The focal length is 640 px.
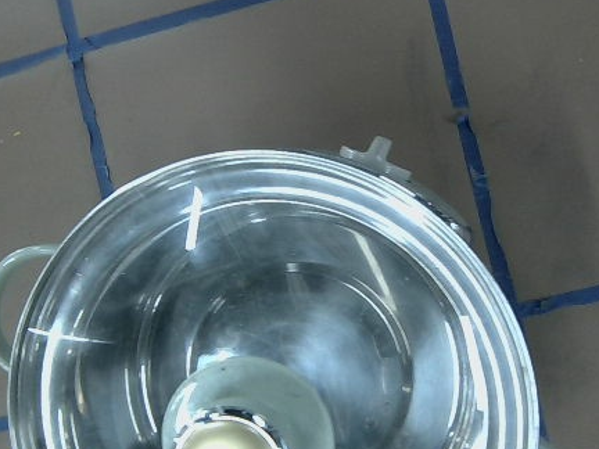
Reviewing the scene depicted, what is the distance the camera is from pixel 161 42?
1.432 ft

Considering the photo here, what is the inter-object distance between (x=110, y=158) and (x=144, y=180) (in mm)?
164

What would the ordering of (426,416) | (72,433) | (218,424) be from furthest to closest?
(426,416) > (72,433) > (218,424)

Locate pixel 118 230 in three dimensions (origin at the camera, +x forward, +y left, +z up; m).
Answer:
(0.307, 0.084, -0.003)

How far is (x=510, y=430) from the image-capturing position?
0.895ft

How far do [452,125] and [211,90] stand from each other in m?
0.159

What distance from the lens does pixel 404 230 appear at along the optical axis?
287mm

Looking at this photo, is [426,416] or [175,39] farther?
[175,39]

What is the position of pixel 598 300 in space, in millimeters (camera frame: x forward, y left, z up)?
(387, -186, -47)

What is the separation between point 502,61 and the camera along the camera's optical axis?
0.397m

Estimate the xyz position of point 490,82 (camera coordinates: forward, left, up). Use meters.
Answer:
(0.398, -0.120, 0.090)

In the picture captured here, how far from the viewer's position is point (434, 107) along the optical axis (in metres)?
0.404

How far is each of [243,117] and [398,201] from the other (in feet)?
0.589

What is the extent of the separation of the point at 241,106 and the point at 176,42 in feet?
0.201

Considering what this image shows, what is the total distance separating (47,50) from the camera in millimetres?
451

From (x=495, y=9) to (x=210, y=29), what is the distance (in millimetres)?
184

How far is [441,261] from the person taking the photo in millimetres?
283

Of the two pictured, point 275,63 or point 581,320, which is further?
point 275,63

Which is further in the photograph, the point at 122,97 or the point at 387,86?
the point at 122,97

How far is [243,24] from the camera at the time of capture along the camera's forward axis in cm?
42.6

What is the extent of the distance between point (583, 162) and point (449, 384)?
0.161 meters

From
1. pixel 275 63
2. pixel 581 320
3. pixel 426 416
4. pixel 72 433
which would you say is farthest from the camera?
pixel 275 63

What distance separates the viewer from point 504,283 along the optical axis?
0.397m
